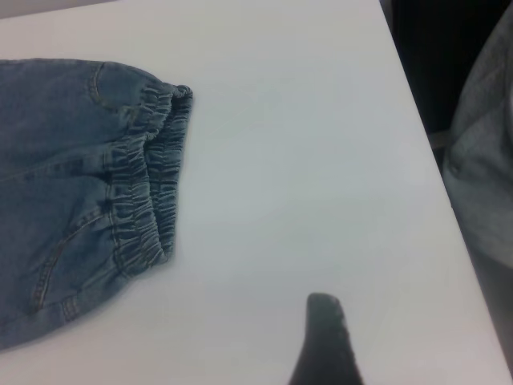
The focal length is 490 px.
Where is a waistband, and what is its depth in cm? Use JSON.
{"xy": [148, 184], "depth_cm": 48.8}
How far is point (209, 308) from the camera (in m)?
0.425
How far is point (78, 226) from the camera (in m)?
0.473
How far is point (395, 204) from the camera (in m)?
0.460
